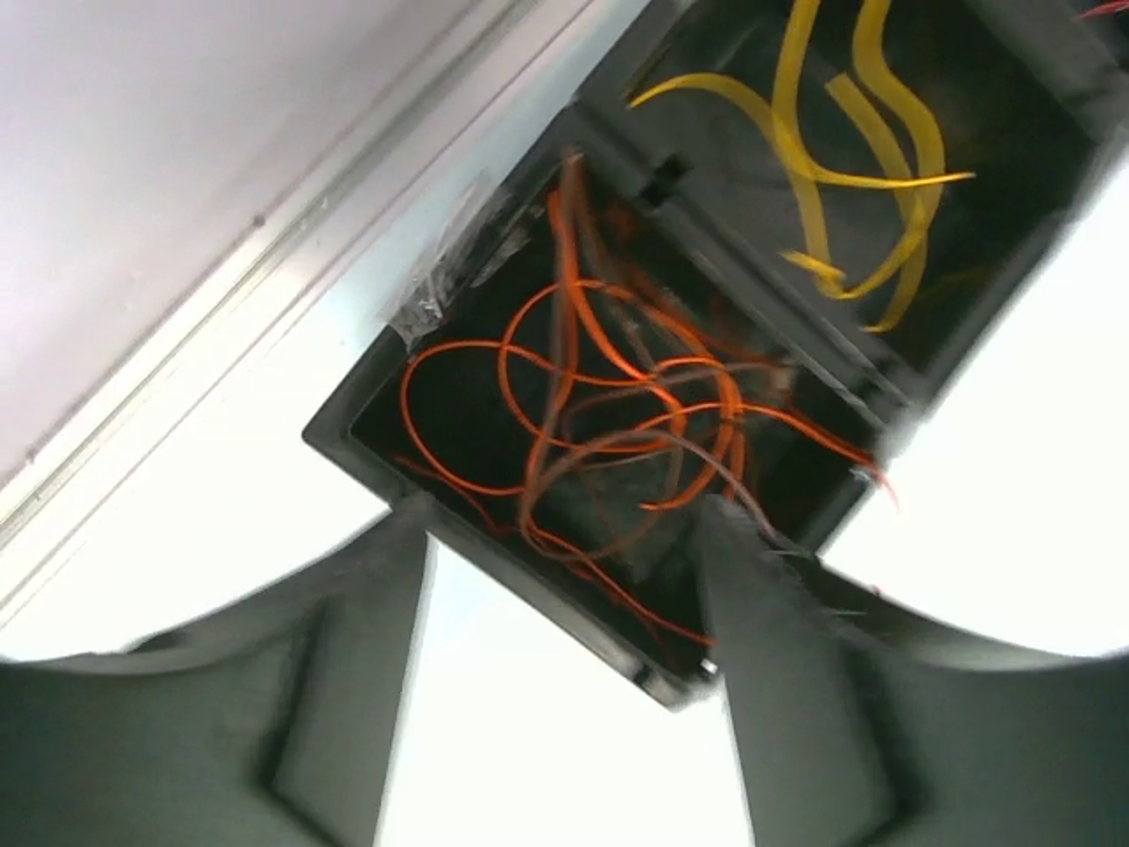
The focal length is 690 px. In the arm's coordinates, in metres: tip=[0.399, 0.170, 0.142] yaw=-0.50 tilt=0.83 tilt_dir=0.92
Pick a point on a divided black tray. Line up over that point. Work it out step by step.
Divided black tray: pixel (754, 258)
Going straight down, the gripper lands at: (515, 453)
Offset right in the image ≈ 0.067 m
Offset up in the image ≈ 0.064 m
Image right, in the arm's axes = (cos(yaw), sin(yaw)) = (cos(-0.50), sin(-0.50)) = (0.878, -0.479)
Image up, in the arm's axes = (-sin(yaw), cos(yaw)) = (0.479, 0.878)
Move = offset right · image right + offset up · image up = 0.067 · (0.878, -0.479) + 0.064 · (0.479, 0.878) = (0.089, 0.024) m
New position = tip + move = (0.399, 0.170) + (0.089, 0.024) = (0.488, 0.194) m
Distance to move = √(0.089² + 0.024²) = 0.092 m
Lined up before the move (within 0.02 m)? 0.092 ≥ 0.02, so no
